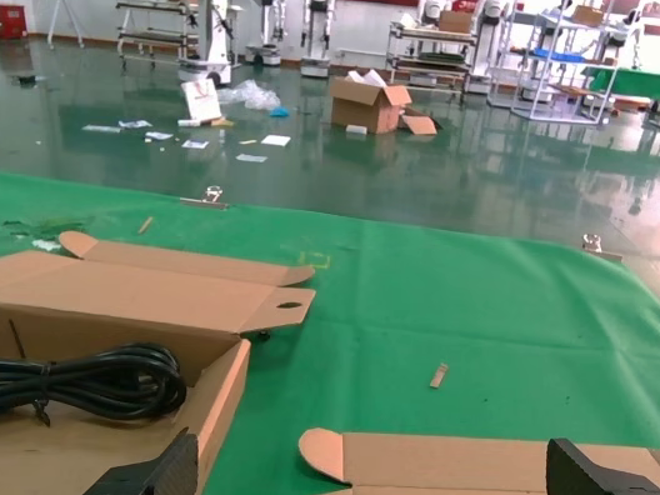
depth to pixel (126, 369): 37 cm.
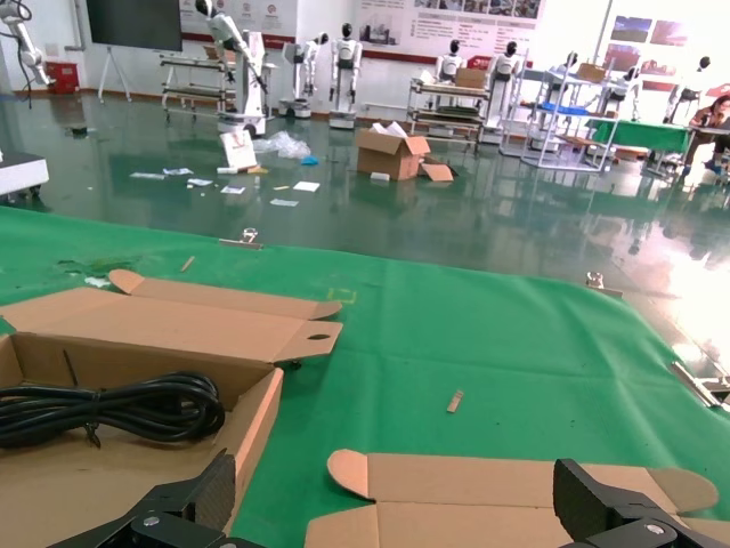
depth to pixel (169, 480): 33 cm.
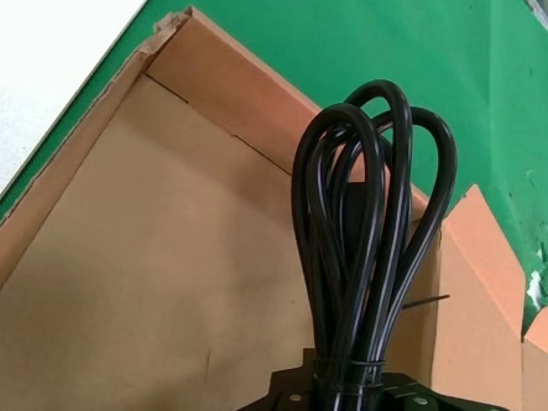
depth to pixel (309, 76): 32 cm.
